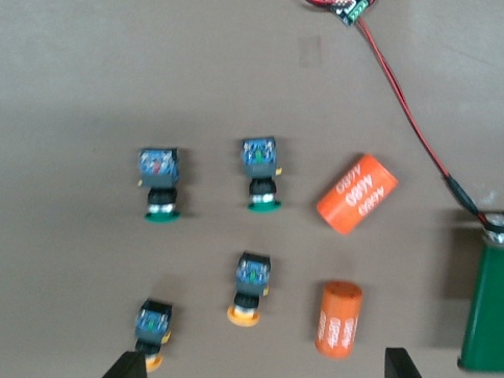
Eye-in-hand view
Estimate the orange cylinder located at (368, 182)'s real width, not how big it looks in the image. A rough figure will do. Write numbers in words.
Five centimetres.

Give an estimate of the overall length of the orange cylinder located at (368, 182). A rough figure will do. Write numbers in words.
Eight centimetres.

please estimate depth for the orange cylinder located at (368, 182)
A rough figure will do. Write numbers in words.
Forty-one centimetres.

